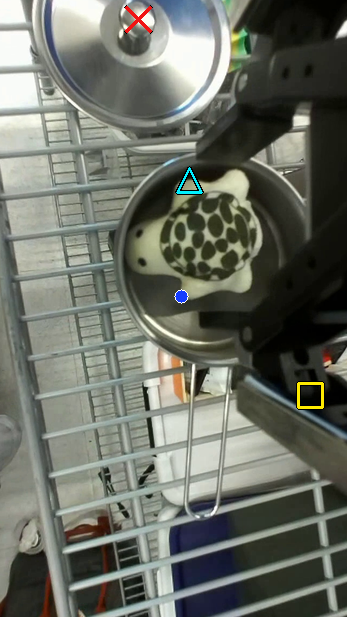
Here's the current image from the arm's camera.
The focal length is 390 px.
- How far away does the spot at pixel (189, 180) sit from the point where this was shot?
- about 17.9cm
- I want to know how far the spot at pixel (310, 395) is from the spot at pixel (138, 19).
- about 19.3cm
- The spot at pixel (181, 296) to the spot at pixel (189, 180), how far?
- about 5.4cm
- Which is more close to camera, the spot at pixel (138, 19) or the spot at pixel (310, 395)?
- the spot at pixel (310, 395)
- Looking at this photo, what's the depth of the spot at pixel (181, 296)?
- about 18.9cm
